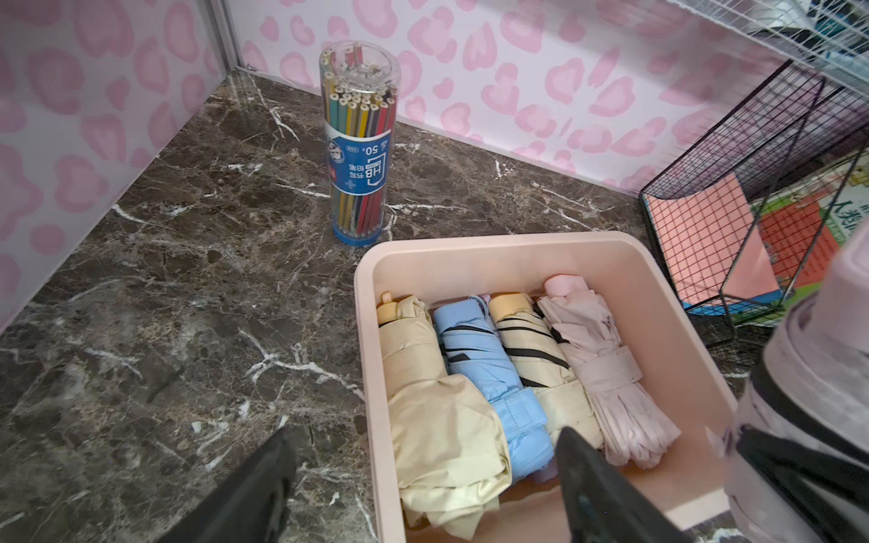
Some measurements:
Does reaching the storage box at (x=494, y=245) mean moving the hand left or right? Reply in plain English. Pretty sure it's right.
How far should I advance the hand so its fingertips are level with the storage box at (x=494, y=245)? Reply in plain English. Around 18.7cm to go.
